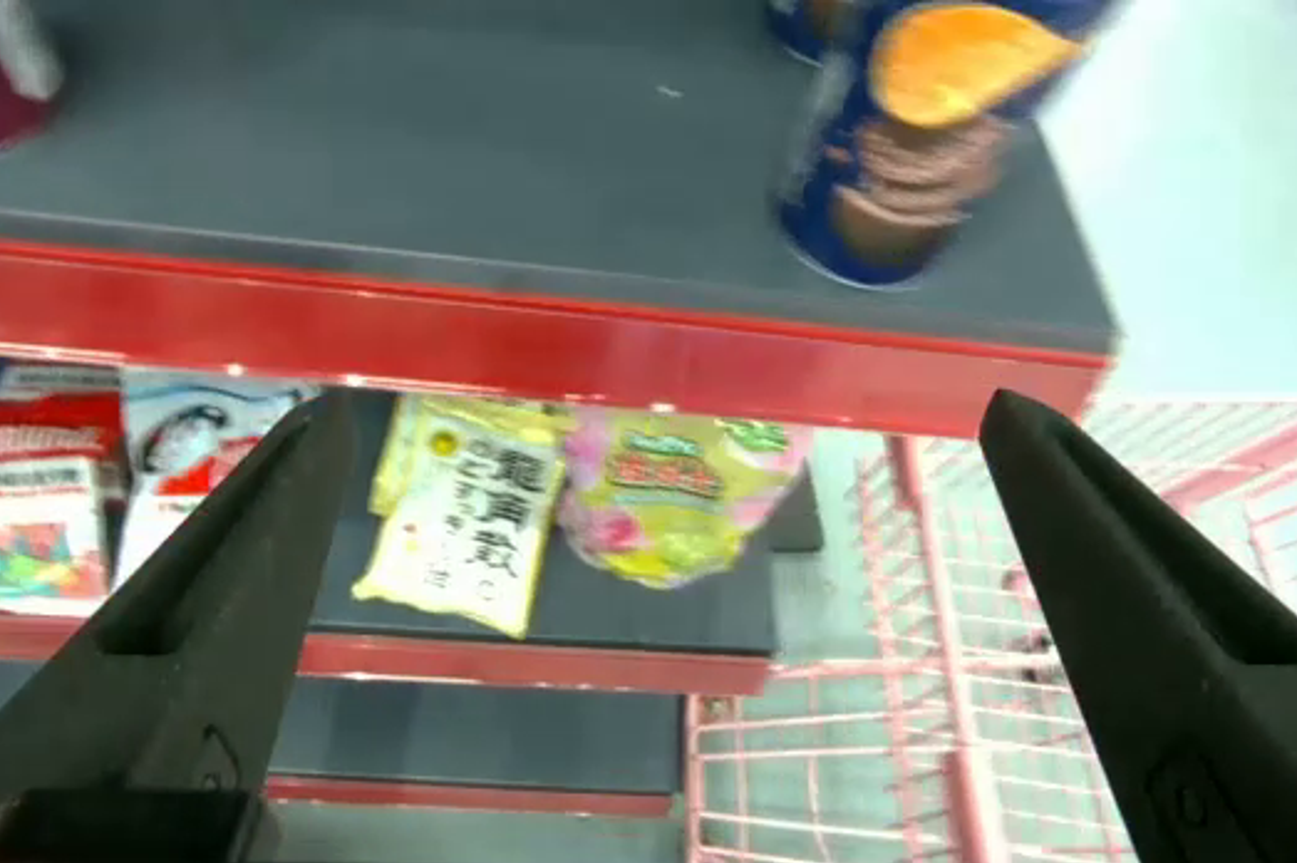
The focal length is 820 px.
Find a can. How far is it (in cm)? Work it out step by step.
Location: (943, 70)
Edges: (831, 46), (1000, 159)
Apparent size = √((1000 - 831)² + (159 - 46)²) = 203 px
Physical size ≈ 6.0 cm
Distance from the camera = focal length × physical size / apparent size = 820 × 6.0 / 203 = 24.2 cm
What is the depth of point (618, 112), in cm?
32.4
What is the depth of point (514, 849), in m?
1.003
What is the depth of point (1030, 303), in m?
0.289
